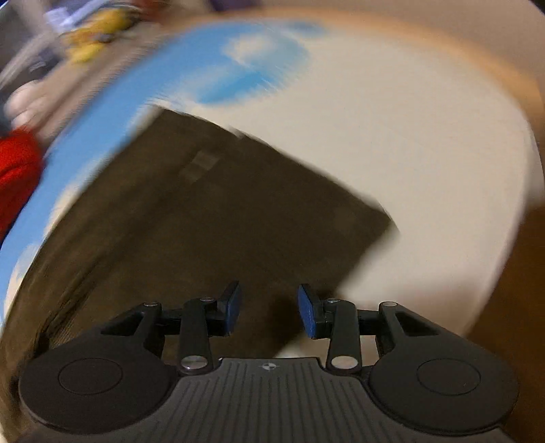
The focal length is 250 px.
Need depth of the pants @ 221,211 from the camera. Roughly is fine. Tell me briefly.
27cm, roughly.
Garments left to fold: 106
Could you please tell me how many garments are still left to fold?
106 garments
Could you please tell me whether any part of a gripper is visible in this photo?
Yes, part of a gripper is visible.
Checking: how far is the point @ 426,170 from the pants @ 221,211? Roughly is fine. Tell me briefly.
Looks like 23cm.
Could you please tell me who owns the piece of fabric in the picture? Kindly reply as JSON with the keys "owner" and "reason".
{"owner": null, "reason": "The photo can't show who owns the fabric."}
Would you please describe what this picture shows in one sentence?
A black gripper with blue-tipped fingers is in front of a dark piece of fabric lying on a blue and white surface, with a blurry background.
